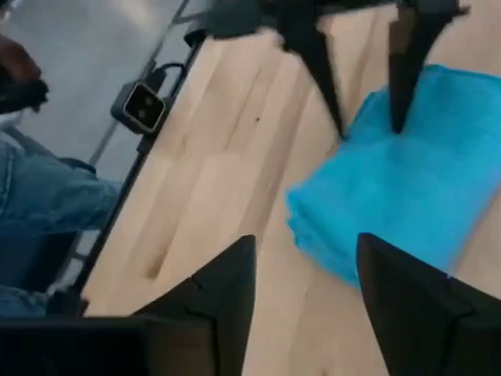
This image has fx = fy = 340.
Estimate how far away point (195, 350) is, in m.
0.051
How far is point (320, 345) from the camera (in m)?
0.216
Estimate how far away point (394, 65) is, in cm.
22.3
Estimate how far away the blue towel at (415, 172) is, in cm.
20.9
